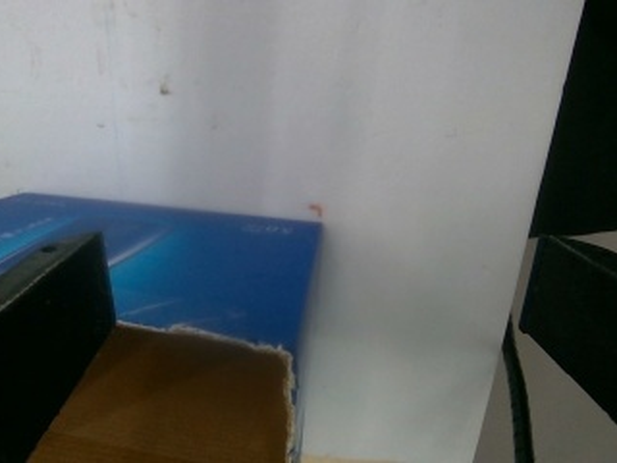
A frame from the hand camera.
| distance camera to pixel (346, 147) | 28.9 centimeters. |
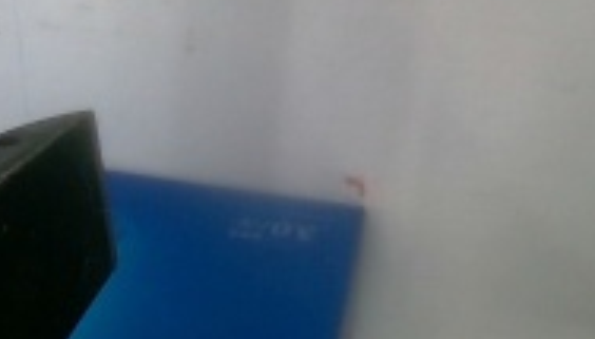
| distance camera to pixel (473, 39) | 27.0 centimeters. |
